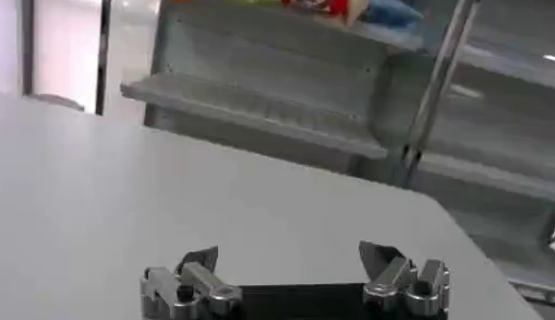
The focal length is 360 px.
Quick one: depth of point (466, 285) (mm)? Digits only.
407
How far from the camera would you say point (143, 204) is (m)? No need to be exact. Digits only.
0.40
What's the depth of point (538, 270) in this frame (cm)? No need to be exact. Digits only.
144
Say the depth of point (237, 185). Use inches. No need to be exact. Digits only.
20
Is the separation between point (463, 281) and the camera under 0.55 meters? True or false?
True
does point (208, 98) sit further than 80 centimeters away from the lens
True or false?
True
